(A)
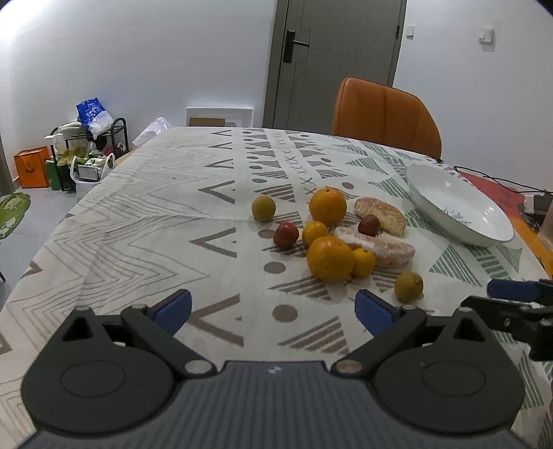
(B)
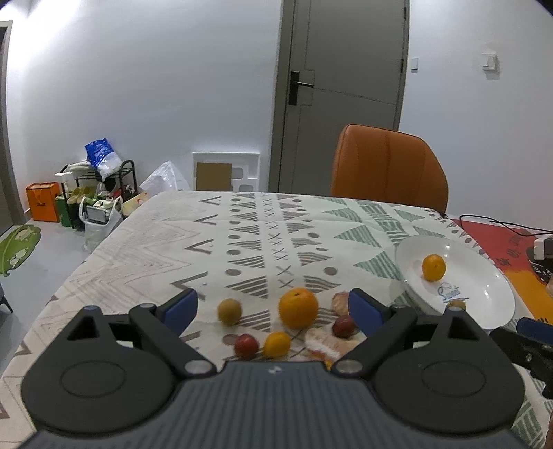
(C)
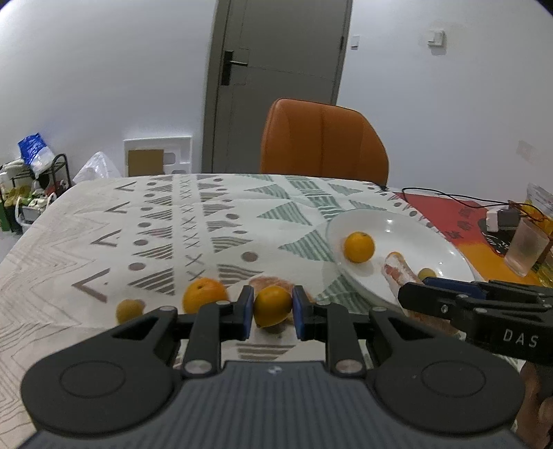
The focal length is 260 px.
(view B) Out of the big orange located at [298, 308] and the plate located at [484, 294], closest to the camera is the big orange.
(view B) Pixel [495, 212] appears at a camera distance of 78.4 centimetres.
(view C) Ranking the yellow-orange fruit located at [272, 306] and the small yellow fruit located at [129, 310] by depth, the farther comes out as the small yellow fruit.
